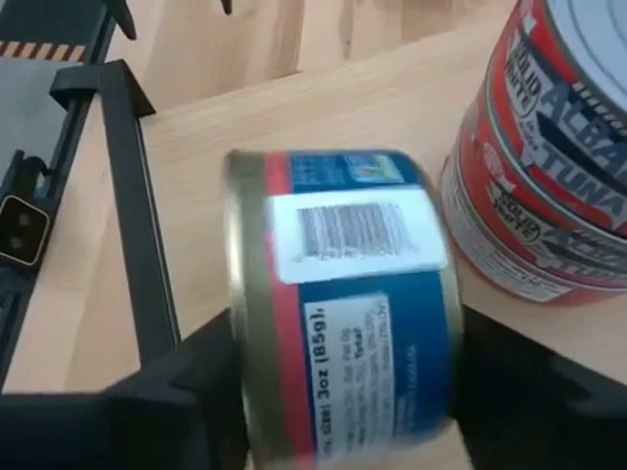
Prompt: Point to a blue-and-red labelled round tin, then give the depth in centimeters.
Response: 341,294, 7 centimetres

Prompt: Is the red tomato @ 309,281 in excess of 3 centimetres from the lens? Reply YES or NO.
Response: I can't find the red tomato in this picture.

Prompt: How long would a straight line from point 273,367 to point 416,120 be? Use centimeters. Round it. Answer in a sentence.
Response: Measured in 3D, the distance from point 273,367 to point 416,120 is 14 centimetres.

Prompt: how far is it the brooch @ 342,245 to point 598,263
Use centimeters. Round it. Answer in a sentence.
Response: I can't spot any brooch.

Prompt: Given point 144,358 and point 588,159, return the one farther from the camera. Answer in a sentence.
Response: In terms of distance to the camera, between point 144,358 and point 588,159 the larger belongs to point 144,358.

